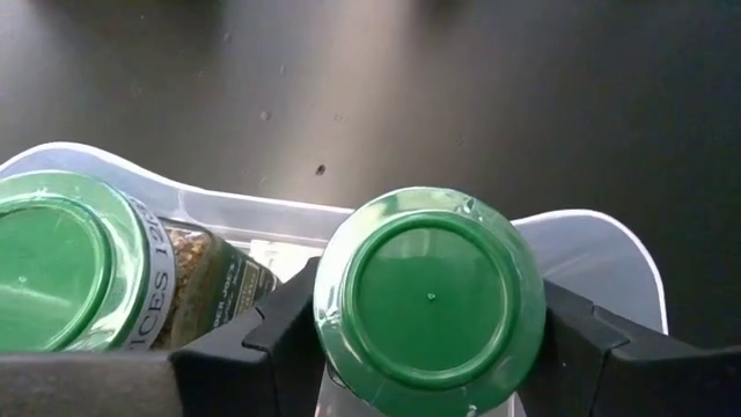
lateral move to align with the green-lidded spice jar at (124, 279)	left by 5.7 cm
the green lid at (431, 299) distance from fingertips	3.9 cm
